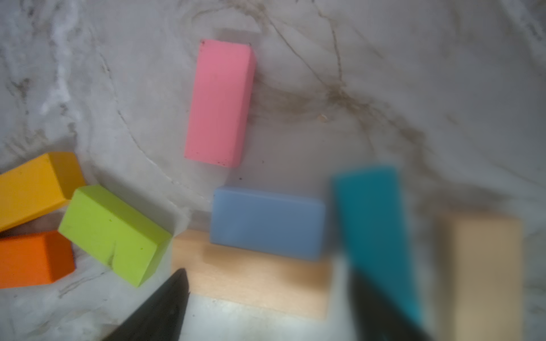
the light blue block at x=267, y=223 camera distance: 0.10 meters
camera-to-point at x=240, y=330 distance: 0.12 meters
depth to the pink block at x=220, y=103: 0.10 meters
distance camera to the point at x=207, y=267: 0.11 meters
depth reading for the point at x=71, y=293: 0.13 meters
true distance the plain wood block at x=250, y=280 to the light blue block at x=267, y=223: 0.03 meters
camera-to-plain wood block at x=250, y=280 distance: 0.10 meters
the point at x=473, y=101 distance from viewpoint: 0.10 meters
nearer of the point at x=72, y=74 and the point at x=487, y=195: the point at x=487, y=195
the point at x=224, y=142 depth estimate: 0.10 meters
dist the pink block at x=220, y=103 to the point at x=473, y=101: 0.13 meters
